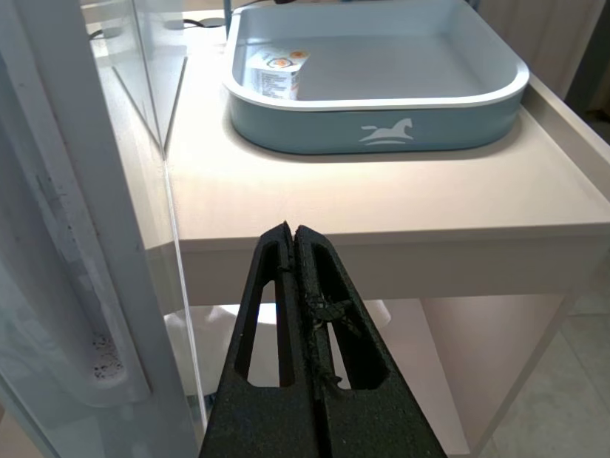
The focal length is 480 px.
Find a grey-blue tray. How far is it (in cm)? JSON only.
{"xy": [377, 110], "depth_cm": 48.9}
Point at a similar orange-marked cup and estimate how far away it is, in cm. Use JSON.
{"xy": [279, 74], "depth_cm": 54.4}
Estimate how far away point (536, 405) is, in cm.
124.3
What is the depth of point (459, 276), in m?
0.477
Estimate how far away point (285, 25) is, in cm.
73.9
